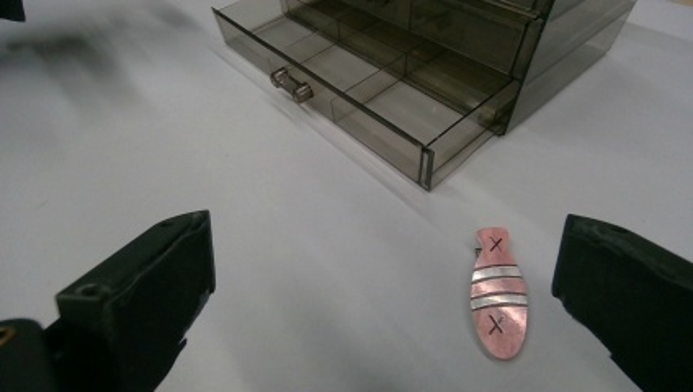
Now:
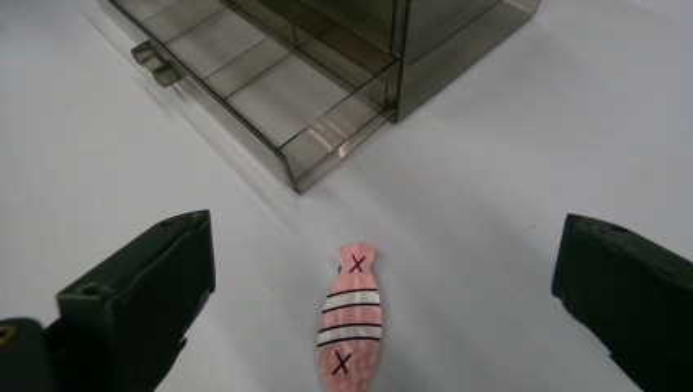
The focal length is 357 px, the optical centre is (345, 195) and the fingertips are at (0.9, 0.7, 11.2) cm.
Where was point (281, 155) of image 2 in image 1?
[430, 151]
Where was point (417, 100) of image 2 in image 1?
[519, 118]
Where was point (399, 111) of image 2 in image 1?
[508, 125]
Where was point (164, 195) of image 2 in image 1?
[308, 190]
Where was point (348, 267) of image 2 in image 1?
[488, 246]
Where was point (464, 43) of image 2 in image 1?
[559, 72]
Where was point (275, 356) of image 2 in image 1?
[432, 320]
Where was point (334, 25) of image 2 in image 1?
[442, 54]
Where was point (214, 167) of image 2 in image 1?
[348, 169]
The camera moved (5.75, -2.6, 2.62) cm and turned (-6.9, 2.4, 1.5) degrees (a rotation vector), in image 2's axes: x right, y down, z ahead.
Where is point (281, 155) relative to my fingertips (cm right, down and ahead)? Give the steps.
Match in image 1: (430, 151)
Lens distortion: small
Without the rotation = (430, 151) rotated by (6.9, -2.4, -1.5) degrees = (414, 105)
Shift in x = 414 - 281 = 133 px
Pixels from centre = 414 - 345 = 69 px
Depth = (focal length · move right - pixels from centre · move ahead) / shift = (357 · 5.75 - 69 · 2.62) / 133 = (2052.75 - 180.78) / 133 = 1871.97 / 133 = 14.1 cm
Right of the camera = (x - centre x) · depth / focal length = (281 - 345) · 14.1 / 357 = -2.5 cm
Down from the camera = (y - centre y) · depth / focal length = (155 - 195) · 14.1 / 357 = -1.6 cm
From the fingertips = (right, down, depth) - fingertips = (-2.5, -1.6, 14.1) - (0.9, 0.7, 11.2) = (-3.4, -2.3, 2.9) cm
Would the fingertips close on that exact spot? no
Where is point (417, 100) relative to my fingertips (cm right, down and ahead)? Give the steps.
Match in image 1: (519, 118)
Lens distortion: small
Without the rotation = (519, 118) rotated by (6.9, -2.4, -1.5) degrees = (504, 69)
Shift in x = 504 - 417 = 87 px
Pixels from centre = 504 - 345 = 159 px
Depth = (focal length · move right - pixels from centre · move ahead) / shift = (357 · 5.75 - 159 · 2.62) / 87 = (2052.75 - 416.58) / 87 = 1636.17 / 87 = 18.8 cm
Right of the camera = (x - centre x) · depth / focal length = (417 - 345) · 18.8 / 357 = 3.8 cm
Down from the camera = (y - centre y) · depth / focal length = (100 - 195) · 18.8 / 357 = -5.0 cm
From the fingertips = (right, down, depth) - fingertips = (3.8, -5.0, 18.8) - (0.9, 0.7, 11.2) = (2.9, -5.7, 7.6) cm
Would the fingertips close on that exact spot? no
